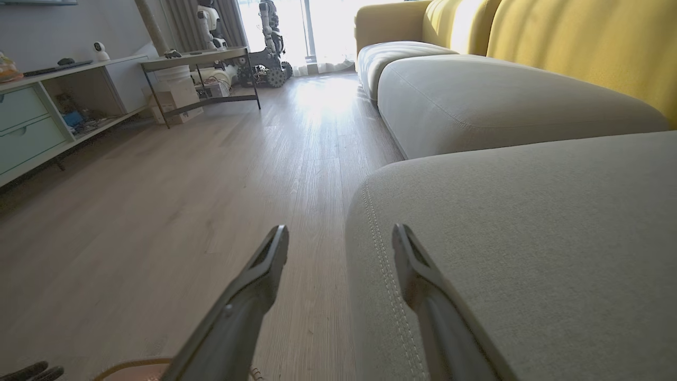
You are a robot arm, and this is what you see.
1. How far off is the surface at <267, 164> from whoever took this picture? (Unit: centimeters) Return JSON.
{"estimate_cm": 126}
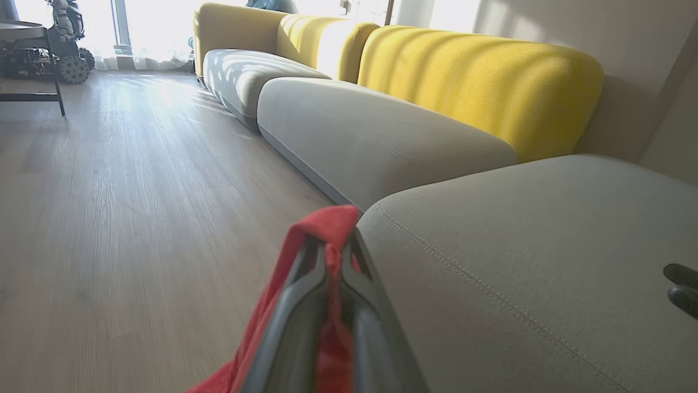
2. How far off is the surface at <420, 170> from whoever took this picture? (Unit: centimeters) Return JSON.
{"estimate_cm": 84}
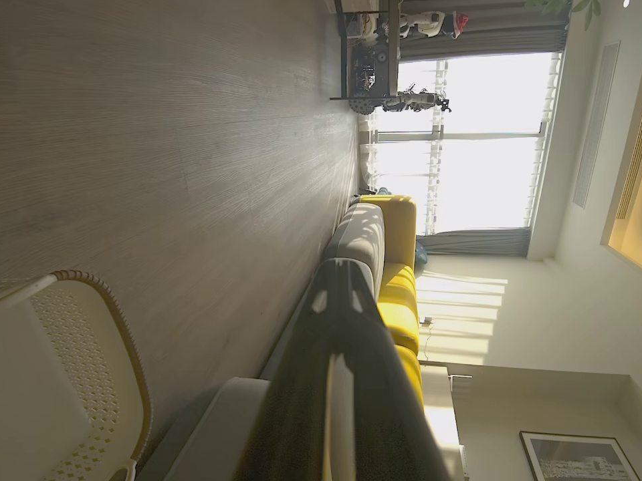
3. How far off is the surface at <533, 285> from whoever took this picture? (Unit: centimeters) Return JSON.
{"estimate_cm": 334}
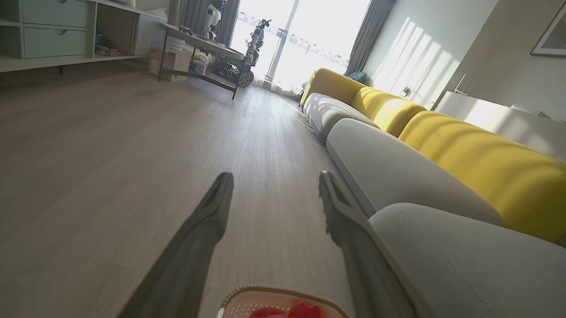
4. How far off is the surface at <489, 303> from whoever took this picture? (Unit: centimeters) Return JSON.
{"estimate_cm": 37}
